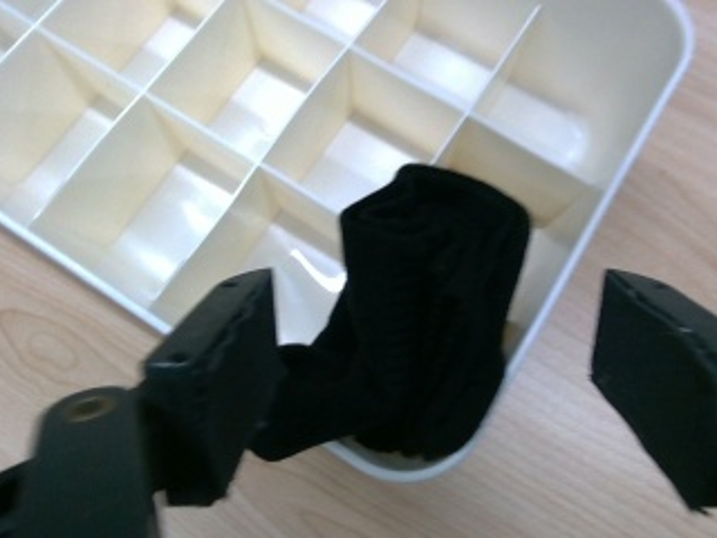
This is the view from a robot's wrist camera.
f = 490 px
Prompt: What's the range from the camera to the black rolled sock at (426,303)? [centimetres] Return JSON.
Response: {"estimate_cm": 14.4}

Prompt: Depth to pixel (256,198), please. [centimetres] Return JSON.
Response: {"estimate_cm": 21.1}

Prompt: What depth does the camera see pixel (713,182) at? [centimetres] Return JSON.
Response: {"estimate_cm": 23.6}

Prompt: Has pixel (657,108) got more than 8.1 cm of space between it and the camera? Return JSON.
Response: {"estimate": true}

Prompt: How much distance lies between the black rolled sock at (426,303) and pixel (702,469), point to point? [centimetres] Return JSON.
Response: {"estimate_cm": 8.7}

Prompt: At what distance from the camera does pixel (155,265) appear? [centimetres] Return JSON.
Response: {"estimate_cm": 23.7}

